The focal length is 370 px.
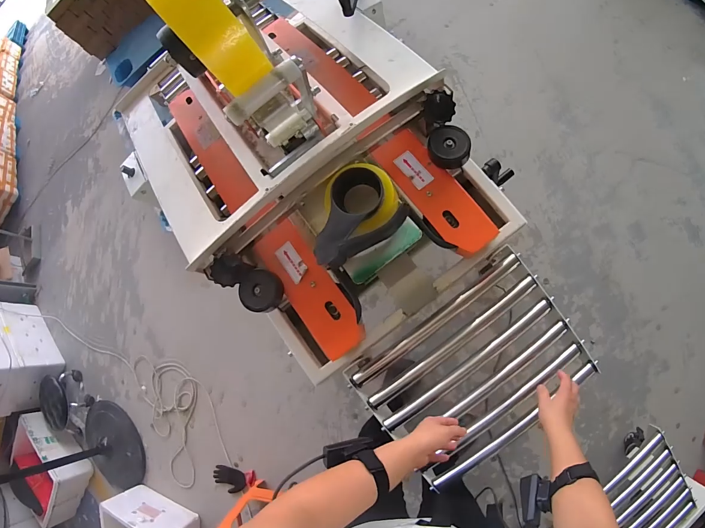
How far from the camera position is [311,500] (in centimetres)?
32.7

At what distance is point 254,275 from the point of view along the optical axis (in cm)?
64.5

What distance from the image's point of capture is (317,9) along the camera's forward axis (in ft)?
2.096

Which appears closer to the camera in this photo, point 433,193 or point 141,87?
point 433,193

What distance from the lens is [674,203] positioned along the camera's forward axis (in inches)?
41.49

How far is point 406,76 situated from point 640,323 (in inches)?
46.67

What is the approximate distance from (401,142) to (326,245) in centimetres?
25.8

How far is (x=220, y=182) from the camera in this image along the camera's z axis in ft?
2.428

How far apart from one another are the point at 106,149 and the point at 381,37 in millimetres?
1755

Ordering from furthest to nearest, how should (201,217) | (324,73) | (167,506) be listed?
(167,506), (324,73), (201,217)

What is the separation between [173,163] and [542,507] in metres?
0.824

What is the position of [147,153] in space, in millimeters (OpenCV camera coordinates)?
(-424, -236, 656)

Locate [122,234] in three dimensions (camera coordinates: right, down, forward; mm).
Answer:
(-1097, -167, 1514)

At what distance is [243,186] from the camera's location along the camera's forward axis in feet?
2.368

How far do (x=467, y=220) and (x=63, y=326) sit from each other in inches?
79.15

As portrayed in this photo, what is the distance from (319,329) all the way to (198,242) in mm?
261

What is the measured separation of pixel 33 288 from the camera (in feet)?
5.118

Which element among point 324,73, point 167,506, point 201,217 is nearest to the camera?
point 201,217

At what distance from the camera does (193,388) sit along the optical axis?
130.8 cm

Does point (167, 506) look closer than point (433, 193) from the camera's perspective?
No

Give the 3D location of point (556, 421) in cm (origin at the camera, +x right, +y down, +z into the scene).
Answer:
(29.7, 22.6, 44.5)

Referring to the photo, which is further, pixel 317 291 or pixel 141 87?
pixel 141 87

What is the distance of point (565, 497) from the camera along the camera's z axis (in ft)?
1.061
